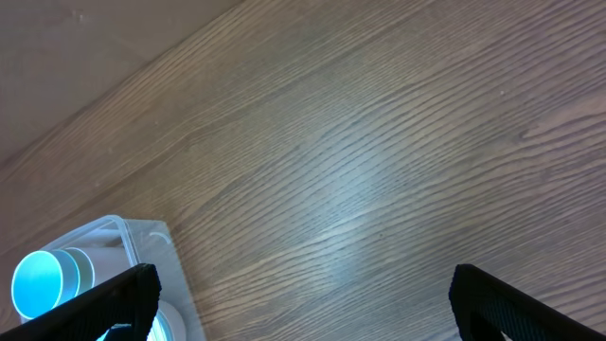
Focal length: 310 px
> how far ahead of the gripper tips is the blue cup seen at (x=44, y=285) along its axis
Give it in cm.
19.8
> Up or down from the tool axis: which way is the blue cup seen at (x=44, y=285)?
down
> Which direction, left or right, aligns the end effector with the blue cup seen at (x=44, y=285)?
left
